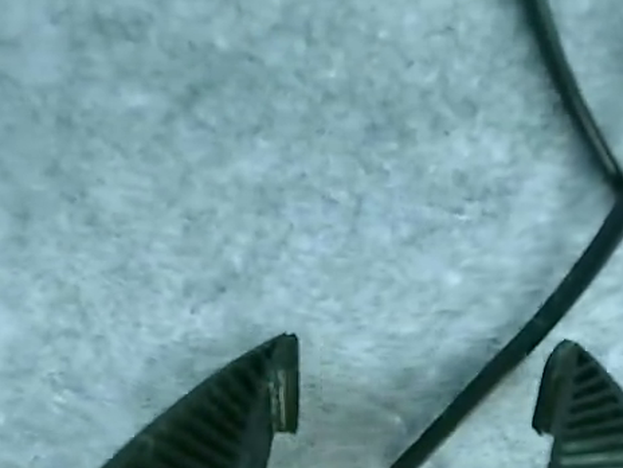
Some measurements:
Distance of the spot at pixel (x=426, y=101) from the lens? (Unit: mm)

103 mm

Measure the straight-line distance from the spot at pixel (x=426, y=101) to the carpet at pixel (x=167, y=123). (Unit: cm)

4.5 cm

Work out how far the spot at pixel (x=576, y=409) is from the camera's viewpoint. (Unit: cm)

9.6 cm

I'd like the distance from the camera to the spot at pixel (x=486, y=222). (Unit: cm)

11.2 cm

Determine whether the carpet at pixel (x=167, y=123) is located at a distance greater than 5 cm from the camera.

Yes

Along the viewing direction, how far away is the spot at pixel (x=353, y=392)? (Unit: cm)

13.3 cm

